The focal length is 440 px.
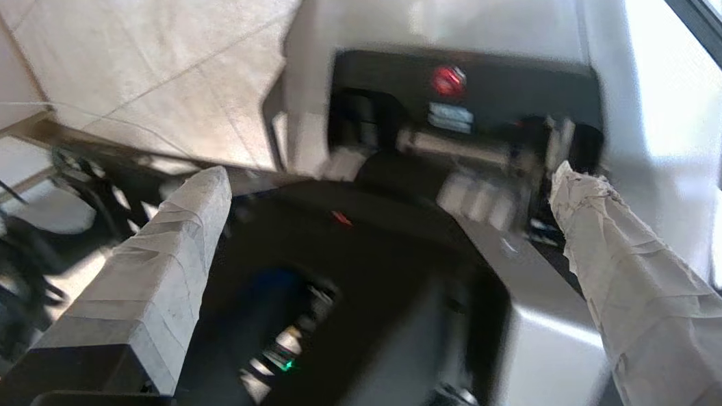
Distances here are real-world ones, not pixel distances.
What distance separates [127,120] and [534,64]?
48.61 inches

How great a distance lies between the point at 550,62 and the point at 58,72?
57.79 inches

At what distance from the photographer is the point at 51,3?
1126 mm

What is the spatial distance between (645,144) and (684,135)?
0.027 meters

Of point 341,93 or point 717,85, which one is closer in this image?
point 717,85

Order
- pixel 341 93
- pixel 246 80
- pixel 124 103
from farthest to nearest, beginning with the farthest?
1. pixel 124 103
2. pixel 246 80
3. pixel 341 93

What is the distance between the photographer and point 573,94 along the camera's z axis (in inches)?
14.59

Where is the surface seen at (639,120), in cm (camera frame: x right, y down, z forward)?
(22.7, -6.7, 35.8)

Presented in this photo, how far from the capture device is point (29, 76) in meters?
1.387

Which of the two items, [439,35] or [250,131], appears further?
[250,131]

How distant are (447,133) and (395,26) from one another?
0.129 meters

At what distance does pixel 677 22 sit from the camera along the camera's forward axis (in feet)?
1.021

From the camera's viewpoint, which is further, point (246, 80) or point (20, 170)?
point (20, 170)

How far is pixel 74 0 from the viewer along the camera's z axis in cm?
106.6

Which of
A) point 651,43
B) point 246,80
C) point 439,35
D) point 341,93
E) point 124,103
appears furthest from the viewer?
point 124,103

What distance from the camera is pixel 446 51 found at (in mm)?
408

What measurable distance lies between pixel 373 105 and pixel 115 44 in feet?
2.887

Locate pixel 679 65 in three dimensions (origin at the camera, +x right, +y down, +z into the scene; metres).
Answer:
(0.236, -0.102, 0.325)

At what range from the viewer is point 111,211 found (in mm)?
465

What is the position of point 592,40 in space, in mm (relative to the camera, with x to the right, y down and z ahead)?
(178, -125, 339)

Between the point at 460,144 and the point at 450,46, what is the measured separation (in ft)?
0.407

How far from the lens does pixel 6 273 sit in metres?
0.417

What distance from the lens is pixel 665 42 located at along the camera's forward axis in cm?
31.9
